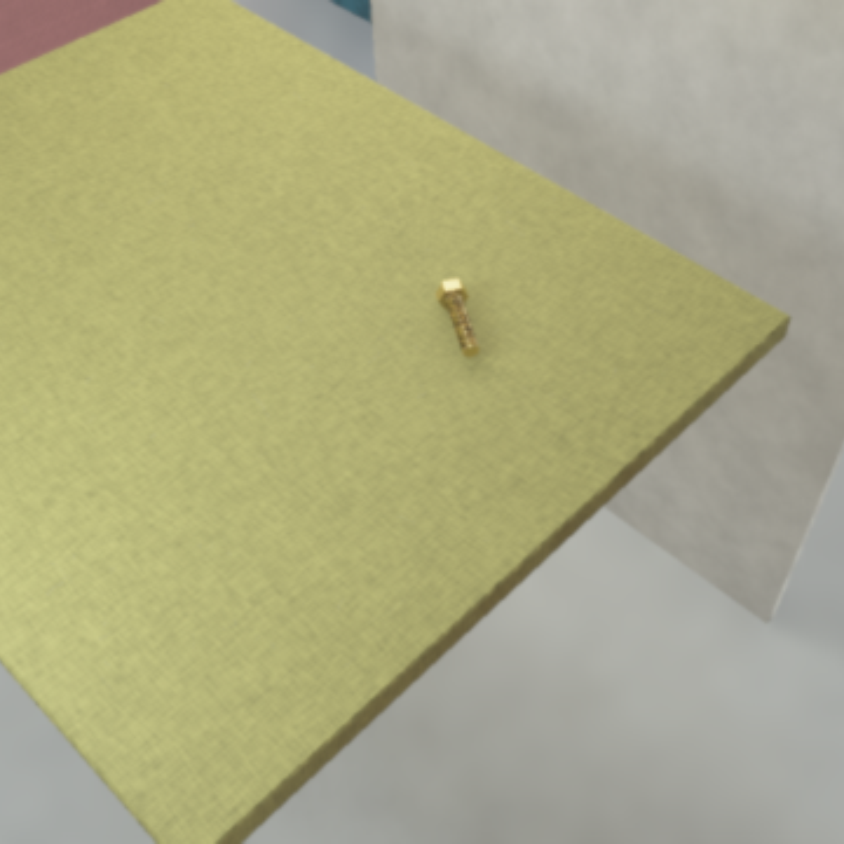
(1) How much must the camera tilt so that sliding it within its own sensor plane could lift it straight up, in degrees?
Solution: 50
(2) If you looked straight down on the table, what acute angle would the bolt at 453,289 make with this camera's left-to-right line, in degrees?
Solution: 78
